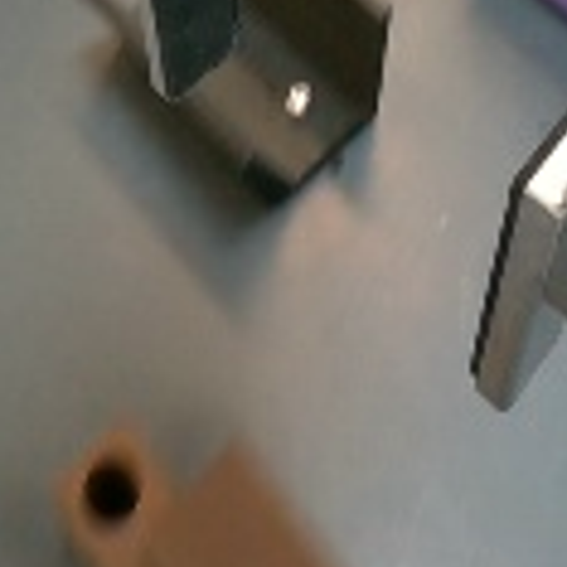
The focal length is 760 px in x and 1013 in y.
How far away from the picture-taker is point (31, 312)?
0.31m

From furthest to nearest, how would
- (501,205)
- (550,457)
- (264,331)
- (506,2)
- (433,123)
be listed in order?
(506,2), (433,123), (501,205), (264,331), (550,457)

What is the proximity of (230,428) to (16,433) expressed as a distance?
8.1 centimetres

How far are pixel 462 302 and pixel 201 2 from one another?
0.19m

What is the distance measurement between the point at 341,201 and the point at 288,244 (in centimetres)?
3.1

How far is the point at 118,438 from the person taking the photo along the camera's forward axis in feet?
0.83

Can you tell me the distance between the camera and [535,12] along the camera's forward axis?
0.41m

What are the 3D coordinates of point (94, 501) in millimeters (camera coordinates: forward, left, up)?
(255, 64, -56)

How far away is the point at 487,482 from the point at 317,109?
6.12 inches

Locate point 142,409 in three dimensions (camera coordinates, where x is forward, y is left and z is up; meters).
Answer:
(0.293, 0.055, -0.037)

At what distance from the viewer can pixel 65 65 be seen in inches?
15.03

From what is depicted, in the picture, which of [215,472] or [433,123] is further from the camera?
[433,123]

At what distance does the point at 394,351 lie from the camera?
1.017 feet

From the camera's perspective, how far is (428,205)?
34.7cm

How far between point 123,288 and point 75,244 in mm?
28

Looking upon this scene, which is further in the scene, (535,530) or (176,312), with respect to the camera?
(176,312)

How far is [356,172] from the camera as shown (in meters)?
0.35

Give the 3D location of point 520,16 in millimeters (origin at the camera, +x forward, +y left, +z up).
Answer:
(413, -128, 107)

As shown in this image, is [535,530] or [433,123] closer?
[535,530]

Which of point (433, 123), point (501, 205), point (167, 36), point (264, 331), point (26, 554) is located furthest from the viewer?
point (433, 123)

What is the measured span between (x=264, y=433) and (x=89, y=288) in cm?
9.0

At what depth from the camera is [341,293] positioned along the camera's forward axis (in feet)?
1.06

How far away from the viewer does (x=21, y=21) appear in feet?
1.30
